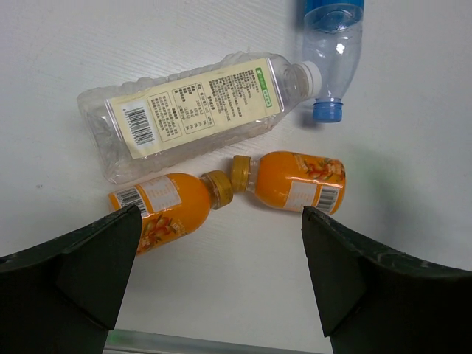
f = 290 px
Question: Which side should I shove the blue-capped bottle at 333,21 from, left or right, so it slides out of the frame across the more distant side edge?
(A) left (B) right
Answer: (B) right

Question: Which side of the blue-capped bottle at 333,21, left or right as the camera sees it, would you poke so that it slides closer to the orange-filled bottle at 175,202?
(A) left (B) right
Answer: (B) right

Question: To place a caption next to the white cap at 313,75 inside the gap between the white cap at 313,75 and the gripper, should it sit to the right or left of the white cap at 313,75?
(A) left (B) right
Answer: (A) left

Question: If y counts upward from the bottom of the image, does min(y of the blue-capped bottle at 333,21, y of the white cap at 313,75) equal the y of the blue-capped bottle at 333,21?
(A) no (B) yes
Answer: (A) no

Question: For a person standing where the camera is and facing the same way, which hand, left or right, is farther from the blue cap at 327,112?
(A) right (B) left
Answer: (B) left

